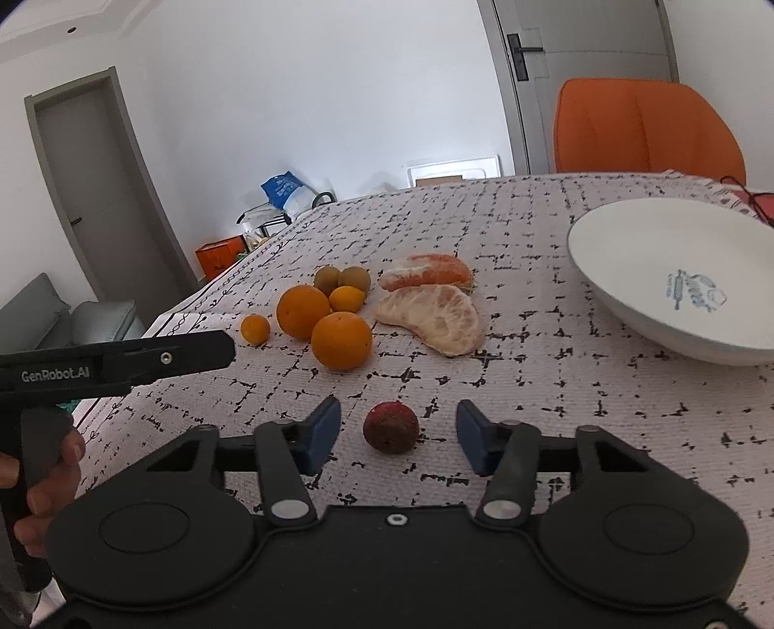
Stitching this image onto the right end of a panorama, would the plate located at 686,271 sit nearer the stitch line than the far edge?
No
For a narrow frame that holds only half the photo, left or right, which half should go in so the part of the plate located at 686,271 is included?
Right
